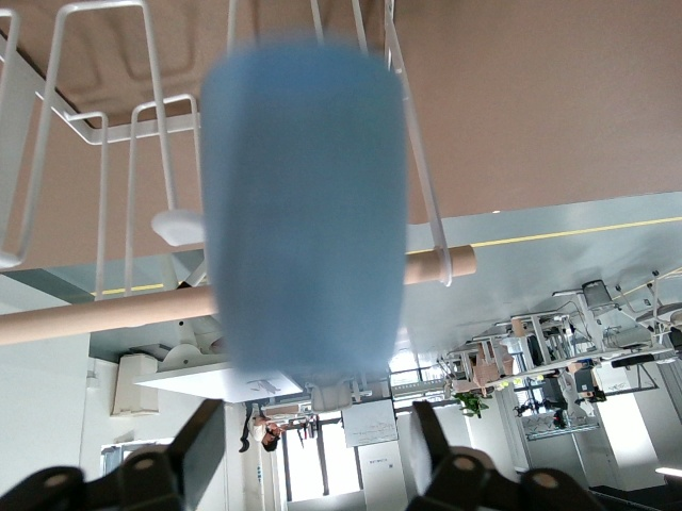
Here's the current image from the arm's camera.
Question: the light-blue cup at (307, 213) broader than 10cm
(Y/N)
Answer: N

Question: What's the depth of the rack at (108, 139) in this frame? Round it.
Answer: about 30cm

Question: Can you tell how far the light-blue cup at (307, 213) is from the camera? Round it.
Answer: about 12cm

Question: What's your best estimate of how long the light-blue cup at (307, 213) is? Round it.
Answer: about 10cm

